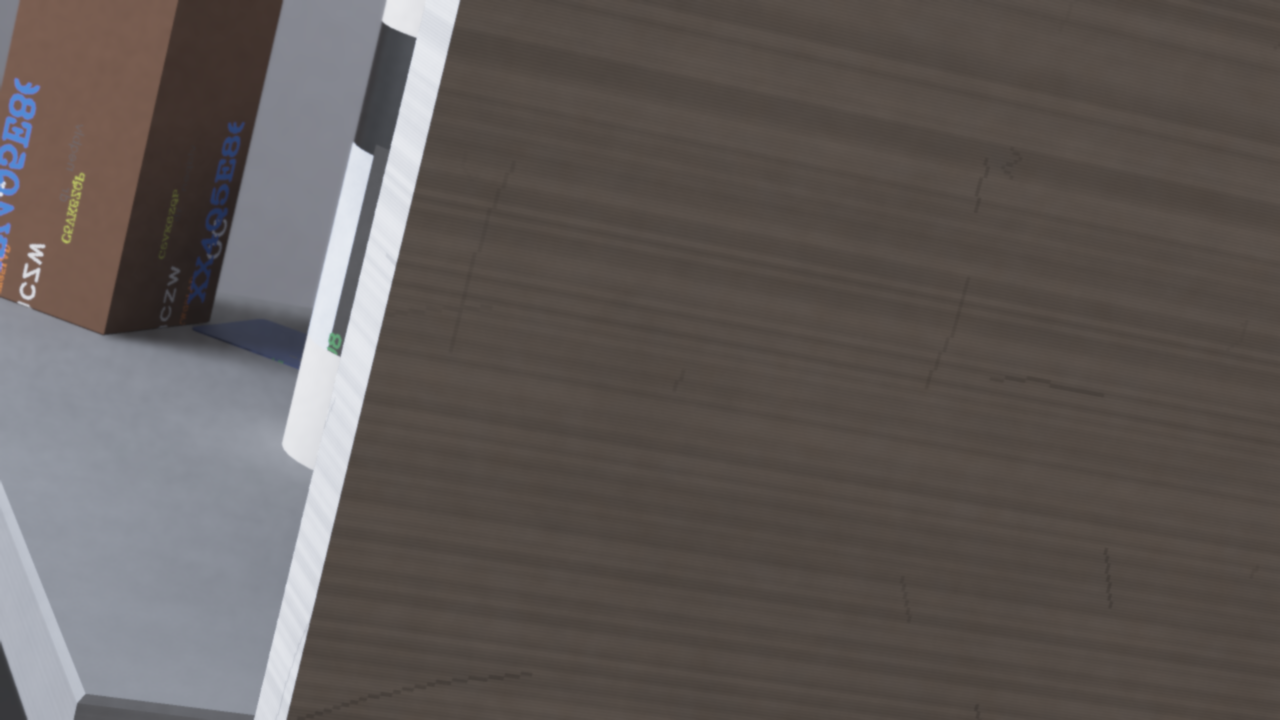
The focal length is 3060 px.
Query: Which is more close to camera, the point at x=279, y=43 or the point at x=187, y=36?
Result: point at x=187, y=36
Query: The point at x=208, y=266 or the point at x=649, y=445, farther from camera?
Result: point at x=208, y=266
Query: Could you work out the distance between the point at x=649, y=445 and the point at x=299, y=202? [centimeters] Leave out the unit.
Result: 371.4
Query: Distance of the point at x=409, y=44 from the lens? [centimeters] Leave out the unit.
Result: 100.2
Query: Identify whichever of the point at x=183, y=288 and the point at x=299, y=202 lies farther from the camera.
Result: point at x=299, y=202
Query: How long would a straight line from the point at x=409, y=44 to the point at x=279, y=43 be? [centimeters] Leave out the unit.
Result: 324.1
Query: How far is the point at x=208, y=266 away from the point at x=187, y=36? [centimeters] Leave out the unit.
Result: 10.5
